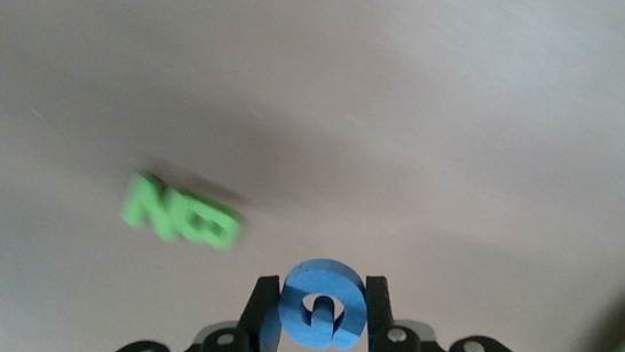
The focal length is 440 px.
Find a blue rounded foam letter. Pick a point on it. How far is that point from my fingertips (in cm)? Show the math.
Where the fingertips would meet: at (321, 299), depth ≈ 16.4 cm
Blue rounded foam letter: at (329, 279), depth ≈ 14.4 cm
Ahead = object depth - fingertip depth = 14.4 - 16.4 = -2.0 cm
Right of the fingertips ≈ 0.4 cm
Down from the fingertips ≈ -1.4 cm
Total distance = sqrt(ahead^2 + right^2 + down^2) = sqrt((-2.0)^2 + 0.4^2 + (-1.4)^2) = 2.5 cm
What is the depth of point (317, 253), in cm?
26.1
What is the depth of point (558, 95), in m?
0.230
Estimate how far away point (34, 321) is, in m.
0.281
